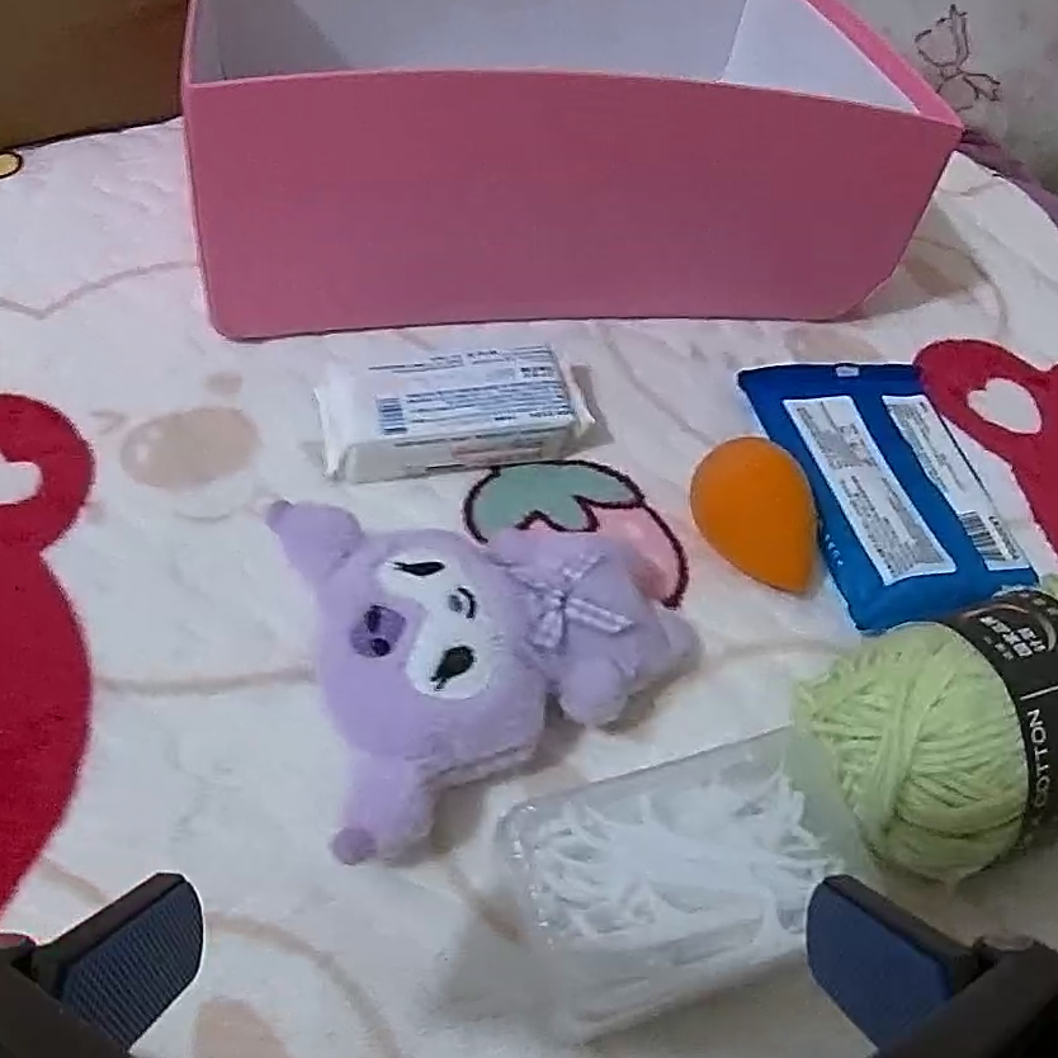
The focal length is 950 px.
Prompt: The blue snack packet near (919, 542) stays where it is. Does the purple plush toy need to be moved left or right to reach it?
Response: Right.

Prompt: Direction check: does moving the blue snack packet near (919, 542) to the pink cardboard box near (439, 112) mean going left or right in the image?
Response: Left.

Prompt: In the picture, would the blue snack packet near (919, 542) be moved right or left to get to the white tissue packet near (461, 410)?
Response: Left.

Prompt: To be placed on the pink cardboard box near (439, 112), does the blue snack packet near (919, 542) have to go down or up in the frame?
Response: Up.

